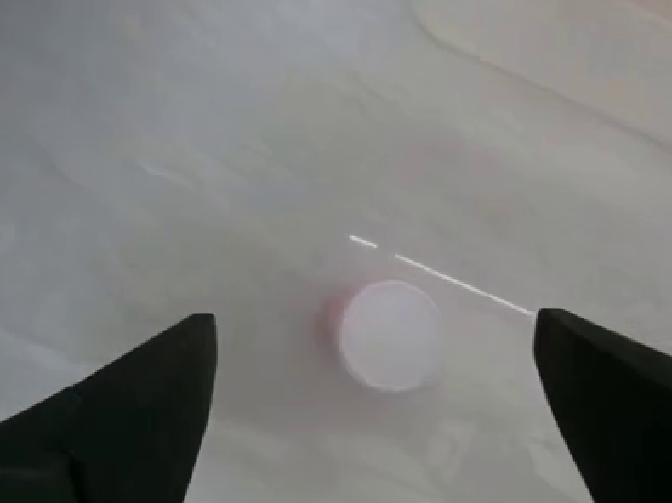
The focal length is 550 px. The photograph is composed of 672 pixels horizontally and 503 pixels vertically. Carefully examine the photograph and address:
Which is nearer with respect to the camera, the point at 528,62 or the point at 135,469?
the point at 135,469

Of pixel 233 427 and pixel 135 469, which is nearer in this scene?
pixel 135 469

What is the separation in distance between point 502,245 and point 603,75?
0.076m

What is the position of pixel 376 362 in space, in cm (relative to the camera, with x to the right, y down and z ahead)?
(1.0, 2.7, 13.4)

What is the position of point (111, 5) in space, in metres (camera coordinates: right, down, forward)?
(-0.079, -0.087, 0.193)

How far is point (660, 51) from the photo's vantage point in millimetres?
209

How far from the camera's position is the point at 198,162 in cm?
19.3

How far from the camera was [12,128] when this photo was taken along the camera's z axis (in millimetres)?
188

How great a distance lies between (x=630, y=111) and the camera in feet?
0.677

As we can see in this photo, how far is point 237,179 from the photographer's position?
193 mm

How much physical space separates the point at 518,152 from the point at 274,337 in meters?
0.111

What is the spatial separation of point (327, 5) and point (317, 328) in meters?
0.116

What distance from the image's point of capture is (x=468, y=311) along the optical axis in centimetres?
19.7

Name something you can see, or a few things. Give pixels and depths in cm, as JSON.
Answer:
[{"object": "pink bottle", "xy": [388, 333], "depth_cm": 13.6}]

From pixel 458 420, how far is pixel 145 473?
14.1 centimetres

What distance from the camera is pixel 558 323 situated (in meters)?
0.097

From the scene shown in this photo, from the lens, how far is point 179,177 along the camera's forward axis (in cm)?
19.2
